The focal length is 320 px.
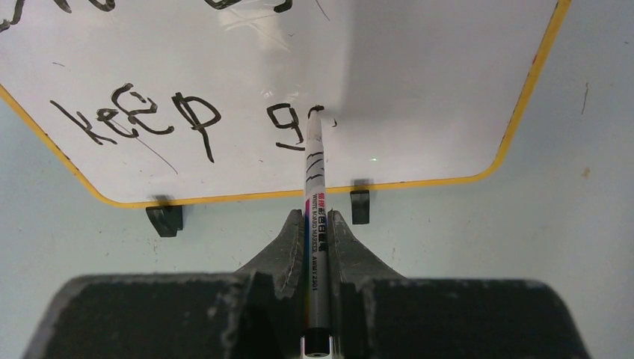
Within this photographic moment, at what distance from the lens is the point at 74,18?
14.6 cm

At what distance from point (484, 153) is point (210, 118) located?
17.4cm

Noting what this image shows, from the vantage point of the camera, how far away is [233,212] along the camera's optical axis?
26.5 cm

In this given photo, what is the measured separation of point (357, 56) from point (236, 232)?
0.561 ft

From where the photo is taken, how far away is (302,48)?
15.8cm

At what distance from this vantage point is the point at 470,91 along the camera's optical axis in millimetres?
177

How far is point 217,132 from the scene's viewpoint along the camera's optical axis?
19.6 cm

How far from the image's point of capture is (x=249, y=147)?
20.5 centimetres

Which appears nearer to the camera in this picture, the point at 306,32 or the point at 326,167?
the point at 306,32

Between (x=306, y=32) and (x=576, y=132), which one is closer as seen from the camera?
(x=306, y=32)

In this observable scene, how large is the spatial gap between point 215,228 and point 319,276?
198 mm

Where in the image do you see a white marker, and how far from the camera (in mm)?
[315, 187], 138 mm

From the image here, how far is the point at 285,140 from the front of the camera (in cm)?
20.2

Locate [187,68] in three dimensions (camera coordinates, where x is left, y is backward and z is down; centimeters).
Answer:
(6.8, -16.5, -5.8)

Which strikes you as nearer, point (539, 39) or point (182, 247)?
point (539, 39)

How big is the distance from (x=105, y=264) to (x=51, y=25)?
0.649ft

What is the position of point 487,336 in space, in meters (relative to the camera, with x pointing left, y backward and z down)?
(-0.016, -0.031, 0.015)

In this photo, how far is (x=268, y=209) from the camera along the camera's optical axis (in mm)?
263
